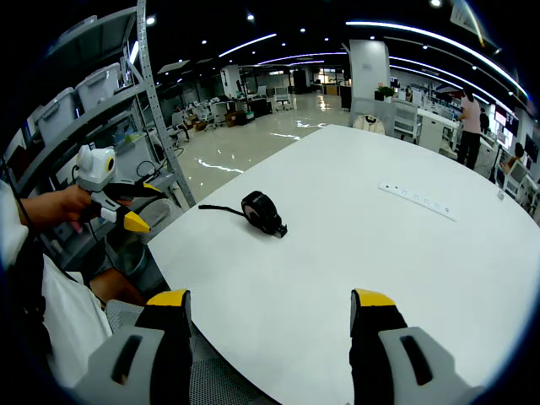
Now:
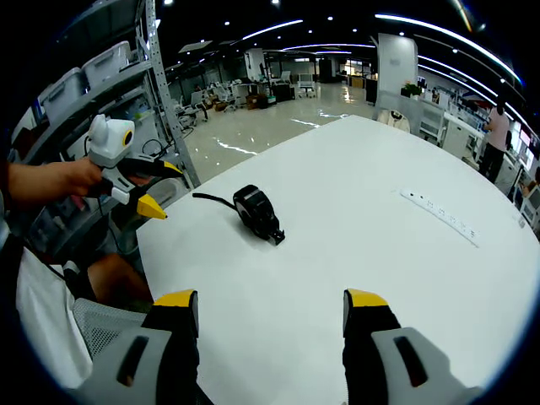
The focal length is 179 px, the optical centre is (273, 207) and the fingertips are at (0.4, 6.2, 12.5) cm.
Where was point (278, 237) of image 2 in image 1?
[282, 230]
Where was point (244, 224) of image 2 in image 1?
[251, 225]
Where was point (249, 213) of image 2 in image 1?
[257, 213]
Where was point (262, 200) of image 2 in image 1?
[267, 202]
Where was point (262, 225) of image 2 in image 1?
[269, 223]
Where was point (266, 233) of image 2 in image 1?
[272, 228]
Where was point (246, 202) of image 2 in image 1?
[255, 205]
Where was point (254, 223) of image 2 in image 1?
[262, 221]
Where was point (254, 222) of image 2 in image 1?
[262, 220]
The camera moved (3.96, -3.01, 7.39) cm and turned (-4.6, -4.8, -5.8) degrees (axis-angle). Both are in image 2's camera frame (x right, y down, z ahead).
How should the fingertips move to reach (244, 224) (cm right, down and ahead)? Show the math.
In image 1: (251, 225)
Lens distortion: small
With the camera's turn undone = (251, 225) rotated by (4.6, 4.8, 5.8) degrees = (265, 209)
Disparity in x = 265 - 244 = 21 px
Pixels from centre = 265 - 273 = -8 px
Depth = (focal length * move right - pixels from centre * move ahead) / disparity = (179 * 3.96 - (-8) * 7.39) / 21 = (708.84 - (-59.12)) / 21 = 767.96 / 21 = 36.6 cm
Right of the camera ≈ -6.1 cm
Down from the camera ≈ 3.6 cm
From the fingertips = (right, down, depth) - fingertips = (-6.1, 3.6, 36.6) - (0.4, 6.2, 12.5) = (-6.5, -2.6, 24.1) cm
Between the fingers? no
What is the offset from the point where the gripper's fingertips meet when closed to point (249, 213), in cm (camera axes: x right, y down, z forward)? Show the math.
In image 1: (257, 213)
Lens distortion: small
With the camera's turn undone = (257, 213) rotated by (4.6, 4.8, 5.8) degrees = (272, 198)
Disparity in x = 272 - 249 = 23 px
Pixels from centre = 272 - 273 = -1 px
Depth = (focal length * move right - pixels from centre * move ahead) / disparity = (179 * 3.96 - (-1) * 7.39) / 23 = (708.84 - (-7.39)) / 23 = 716.23 / 23 = 31.1 cm
Right of the camera = (x - centre x) * depth / focal length = (249 - 273) * 31.1 / 179 = -4.2 cm
Down from the camera = (y - centre y) * depth / focal length = (213 - 207) * 31.1 / 179 = 1.0 cm
From the fingertips = (right, down, depth) - fingertips = (-4.2, 1.0, 31.1) - (0.4, 6.2, 12.5) = (-4.6, -5.2, 18.6) cm
Between the fingers? no
